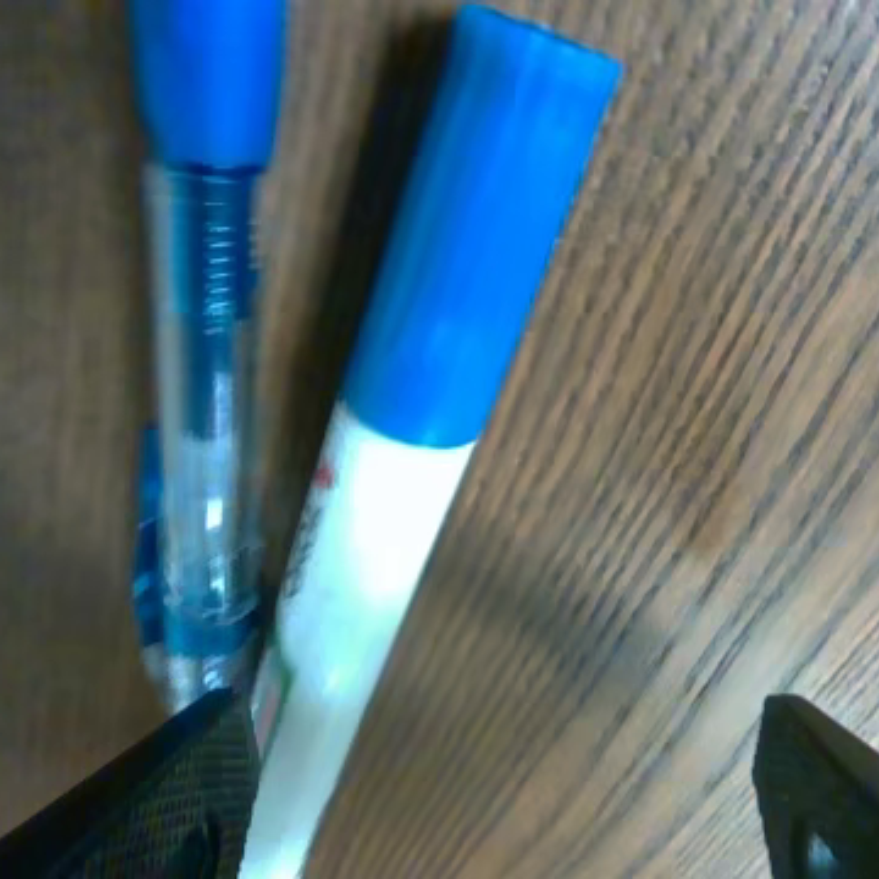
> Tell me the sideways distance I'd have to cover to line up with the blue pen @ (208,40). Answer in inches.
Left by 1.0 in.
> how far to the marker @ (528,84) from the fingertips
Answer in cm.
7.1 cm.
